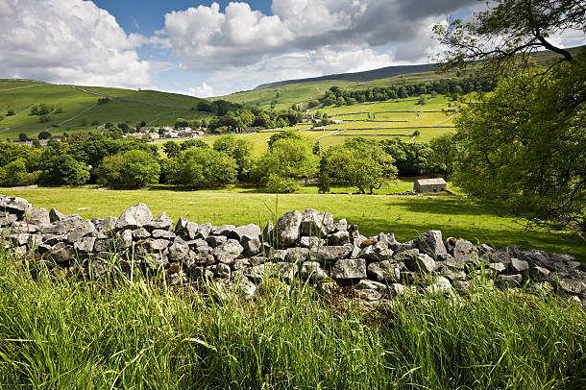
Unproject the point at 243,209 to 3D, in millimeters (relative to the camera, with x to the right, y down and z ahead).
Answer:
(-3145, 951, 17218)

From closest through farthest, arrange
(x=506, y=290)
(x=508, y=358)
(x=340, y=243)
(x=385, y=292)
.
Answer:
(x=508, y=358) → (x=506, y=290) → (x=385, y=292) → (x=340, y=243)

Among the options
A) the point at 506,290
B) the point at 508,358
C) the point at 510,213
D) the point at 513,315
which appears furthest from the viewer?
the point at 510,213

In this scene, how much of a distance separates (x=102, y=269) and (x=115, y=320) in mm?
5265

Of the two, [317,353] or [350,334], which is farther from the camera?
[350,334]

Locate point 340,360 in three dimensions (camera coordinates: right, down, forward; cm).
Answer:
(44, 154, 251)

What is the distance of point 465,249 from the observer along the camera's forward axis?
707 centimetres

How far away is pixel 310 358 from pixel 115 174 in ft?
268

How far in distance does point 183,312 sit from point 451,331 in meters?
2.88

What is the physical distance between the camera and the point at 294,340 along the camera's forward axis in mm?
2521

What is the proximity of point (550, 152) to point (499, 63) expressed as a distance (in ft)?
19.9

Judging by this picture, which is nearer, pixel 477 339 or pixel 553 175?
pixel 477 339

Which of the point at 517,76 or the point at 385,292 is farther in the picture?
the point at 517,76

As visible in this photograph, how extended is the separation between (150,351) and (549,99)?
14.4 m

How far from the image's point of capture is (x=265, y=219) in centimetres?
1359

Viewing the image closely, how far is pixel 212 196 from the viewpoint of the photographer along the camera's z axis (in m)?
24.8

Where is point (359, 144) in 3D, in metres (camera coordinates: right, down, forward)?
(18.05, -13.62, 73.32)

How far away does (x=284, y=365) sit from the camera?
8.30 ft

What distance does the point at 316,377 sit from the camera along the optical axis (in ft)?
7.84

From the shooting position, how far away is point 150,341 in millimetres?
2542

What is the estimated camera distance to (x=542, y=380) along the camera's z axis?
245 cm

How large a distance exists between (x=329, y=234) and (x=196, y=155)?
7333 centimetres

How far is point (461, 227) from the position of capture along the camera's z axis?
1472 cm
